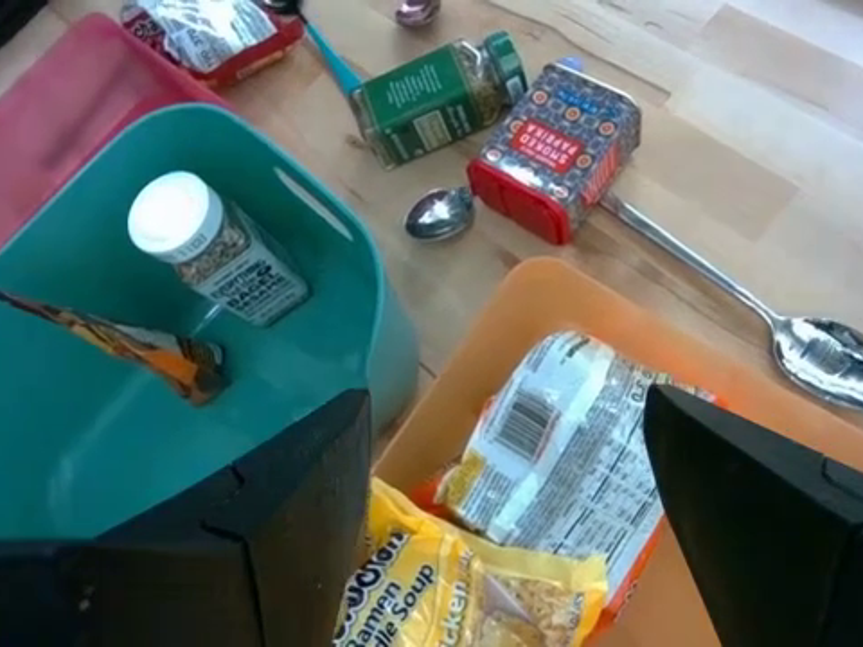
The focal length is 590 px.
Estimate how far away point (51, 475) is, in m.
0.351
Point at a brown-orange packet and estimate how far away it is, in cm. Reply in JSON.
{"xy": [144, 351], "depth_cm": 29.7}
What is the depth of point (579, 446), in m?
0.267
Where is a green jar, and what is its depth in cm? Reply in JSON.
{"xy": [434, 90], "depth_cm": 35.5}
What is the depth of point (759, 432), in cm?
8.4
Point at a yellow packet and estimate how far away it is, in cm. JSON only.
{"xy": [435, 584], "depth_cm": 26.5}
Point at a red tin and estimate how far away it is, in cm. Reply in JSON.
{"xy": [556, 146], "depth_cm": 32.4}
